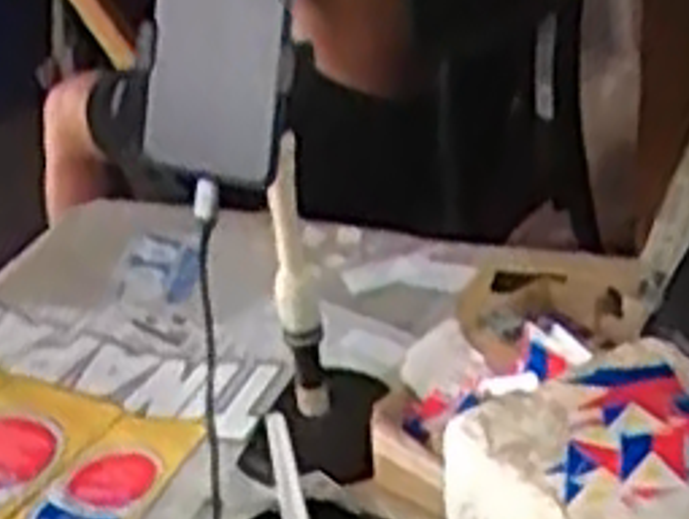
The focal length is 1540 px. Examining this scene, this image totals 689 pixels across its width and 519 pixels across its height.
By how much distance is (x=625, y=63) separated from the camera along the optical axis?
2706 millimetres

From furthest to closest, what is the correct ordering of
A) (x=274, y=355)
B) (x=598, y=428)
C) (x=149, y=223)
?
1. (x=149, y=223)
2. (x=274, y=355)
3. (x=598, y=428)

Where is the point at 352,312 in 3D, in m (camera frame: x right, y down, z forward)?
(0.006, 0.037, 1.077)

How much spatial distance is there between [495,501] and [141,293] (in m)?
0.464

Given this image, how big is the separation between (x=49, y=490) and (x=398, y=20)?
0.968 metres

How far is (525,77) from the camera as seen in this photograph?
2055mm

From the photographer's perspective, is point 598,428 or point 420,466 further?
point 420,466

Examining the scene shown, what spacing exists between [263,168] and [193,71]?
0.201 feet

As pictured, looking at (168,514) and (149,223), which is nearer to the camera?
(168,514)

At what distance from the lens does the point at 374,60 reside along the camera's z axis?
5.991 ft

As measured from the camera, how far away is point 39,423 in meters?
0.996

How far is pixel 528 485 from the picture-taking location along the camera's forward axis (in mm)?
729

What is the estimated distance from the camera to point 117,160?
82.81 inches

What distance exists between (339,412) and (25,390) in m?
0.214

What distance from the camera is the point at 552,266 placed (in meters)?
1.069

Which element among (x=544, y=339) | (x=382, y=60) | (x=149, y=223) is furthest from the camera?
(x=382, y=60)

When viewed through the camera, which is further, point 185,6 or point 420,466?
point 420,466

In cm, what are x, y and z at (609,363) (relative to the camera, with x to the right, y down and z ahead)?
(13.9, 5.5, 80.7)

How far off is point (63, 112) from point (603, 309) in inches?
52.48

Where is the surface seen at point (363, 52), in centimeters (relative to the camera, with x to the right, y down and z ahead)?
(2.3, -24.3, 182.2)

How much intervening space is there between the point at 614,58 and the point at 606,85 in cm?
11.0

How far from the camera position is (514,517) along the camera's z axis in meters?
0.739

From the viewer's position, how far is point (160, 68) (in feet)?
2.606
